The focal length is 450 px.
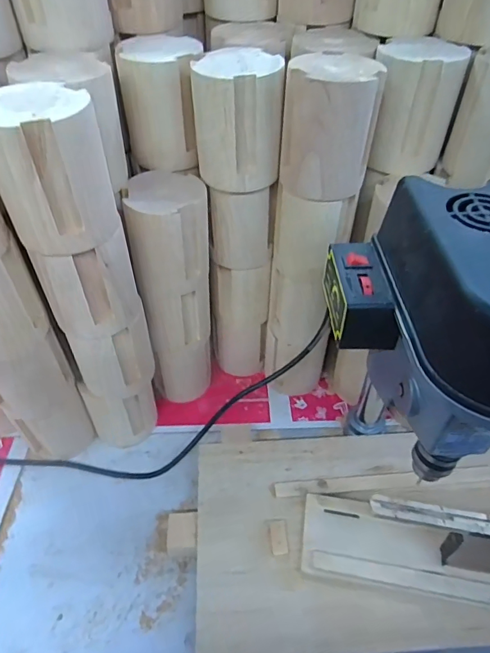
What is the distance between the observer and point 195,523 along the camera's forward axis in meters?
0.470

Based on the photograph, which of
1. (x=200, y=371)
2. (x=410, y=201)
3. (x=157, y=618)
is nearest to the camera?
(x=410, y=201)

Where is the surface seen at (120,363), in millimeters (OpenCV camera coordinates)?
(-125, 38, 451)

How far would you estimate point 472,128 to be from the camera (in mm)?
397

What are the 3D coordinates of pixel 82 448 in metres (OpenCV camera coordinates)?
(-0.201, 0.151, 0.556)

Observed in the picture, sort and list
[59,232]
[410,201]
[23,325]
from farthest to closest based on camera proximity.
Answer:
[23,325], [59,232], [410,201]

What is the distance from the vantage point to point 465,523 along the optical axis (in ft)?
1.254

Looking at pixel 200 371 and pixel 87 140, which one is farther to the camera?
pixel 200 371

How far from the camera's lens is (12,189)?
0.310 metres

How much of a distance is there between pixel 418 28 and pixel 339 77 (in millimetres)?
146

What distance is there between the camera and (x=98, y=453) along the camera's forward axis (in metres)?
0.556

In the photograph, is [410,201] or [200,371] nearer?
[410,201]

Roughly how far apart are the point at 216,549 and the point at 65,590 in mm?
157

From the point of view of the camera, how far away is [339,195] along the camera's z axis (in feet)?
1.342

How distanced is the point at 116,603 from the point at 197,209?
0.388 m

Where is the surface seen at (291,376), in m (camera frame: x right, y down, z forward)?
(0.062, 0.067, 0.599)

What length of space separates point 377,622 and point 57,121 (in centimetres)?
48.3

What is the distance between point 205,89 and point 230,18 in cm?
15.1

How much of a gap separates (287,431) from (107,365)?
25.1 centimetres

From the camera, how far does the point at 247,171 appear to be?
0.410 metres

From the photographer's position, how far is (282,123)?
397 mm

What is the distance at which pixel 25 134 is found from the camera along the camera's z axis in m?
0.287

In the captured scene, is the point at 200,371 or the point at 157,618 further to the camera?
the point at 200,371
